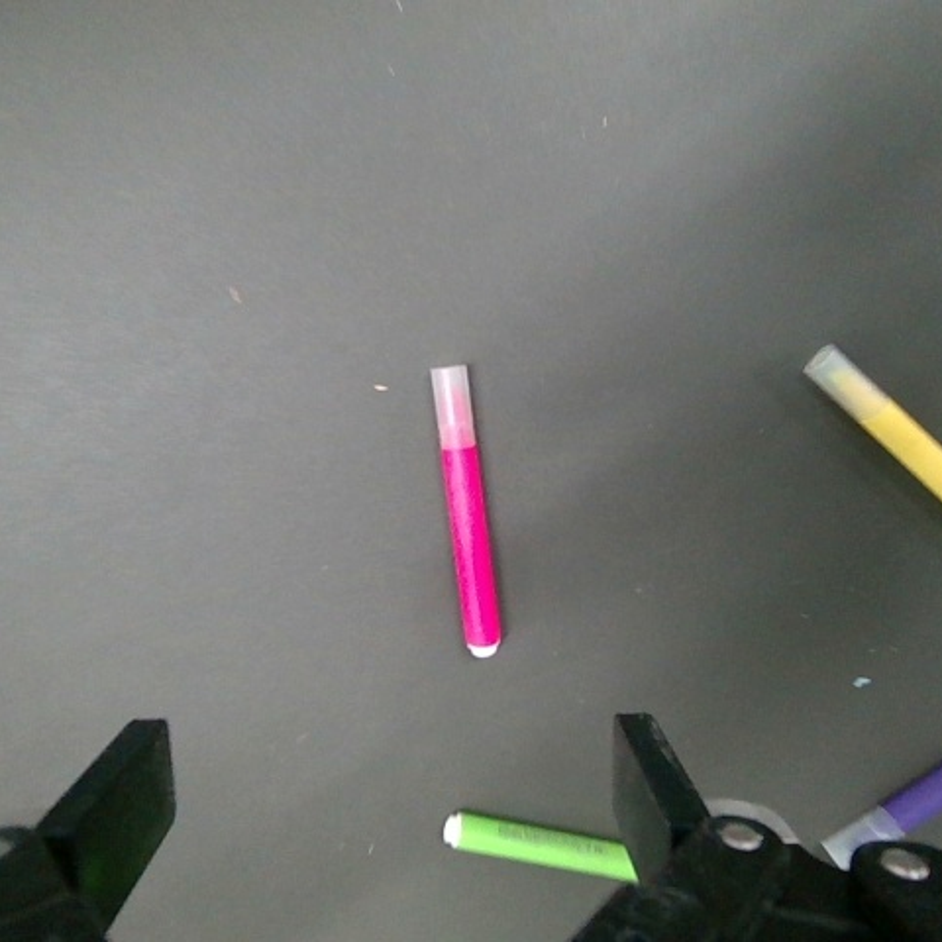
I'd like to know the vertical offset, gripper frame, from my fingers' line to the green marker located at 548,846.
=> down 13.4 cm
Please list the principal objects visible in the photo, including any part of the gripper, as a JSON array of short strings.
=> ["pink marker", "yellow marker", "green marker", "purple marker", "black gripper fingers"]
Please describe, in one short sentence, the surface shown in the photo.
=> The surface is plain, flat and dark grey, with a few tiny specks of debris scattered on it.
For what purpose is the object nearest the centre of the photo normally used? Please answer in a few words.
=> Drawing, colouring or writing
